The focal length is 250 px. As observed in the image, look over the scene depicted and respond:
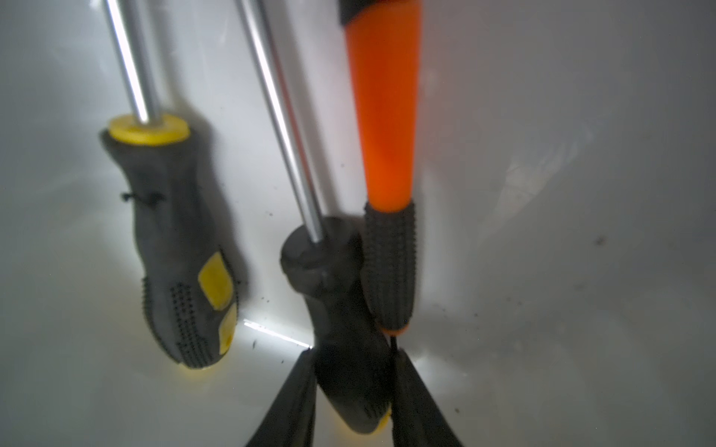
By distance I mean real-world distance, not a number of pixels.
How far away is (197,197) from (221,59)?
0.116 feet

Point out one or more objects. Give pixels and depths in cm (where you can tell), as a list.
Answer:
- yellow-trimmed screwdriver (175,248): 7.4 cm
- black-handled screwdriver (338,306)

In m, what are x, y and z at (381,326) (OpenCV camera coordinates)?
(0.010, 0.035, 0.090)

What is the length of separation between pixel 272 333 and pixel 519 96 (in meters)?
0.119

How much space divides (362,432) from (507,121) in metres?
0.111

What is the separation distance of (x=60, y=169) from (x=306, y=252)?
75 mm

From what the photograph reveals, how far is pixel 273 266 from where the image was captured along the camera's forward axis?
0.329ft

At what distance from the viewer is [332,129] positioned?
0.215 ft

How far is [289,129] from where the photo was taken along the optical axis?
0.061 metres

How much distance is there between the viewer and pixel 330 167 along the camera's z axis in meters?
0.072

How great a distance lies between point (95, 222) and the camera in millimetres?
85

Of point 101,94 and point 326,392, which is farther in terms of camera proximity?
point 326,392

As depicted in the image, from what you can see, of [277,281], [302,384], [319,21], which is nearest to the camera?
[319,21]

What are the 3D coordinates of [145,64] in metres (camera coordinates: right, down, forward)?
(-0.049, -0.034, 0.059)

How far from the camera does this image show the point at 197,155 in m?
0.070

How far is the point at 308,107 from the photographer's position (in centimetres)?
6.3

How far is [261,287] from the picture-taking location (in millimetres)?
107

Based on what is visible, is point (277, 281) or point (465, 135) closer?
point (465, 135)
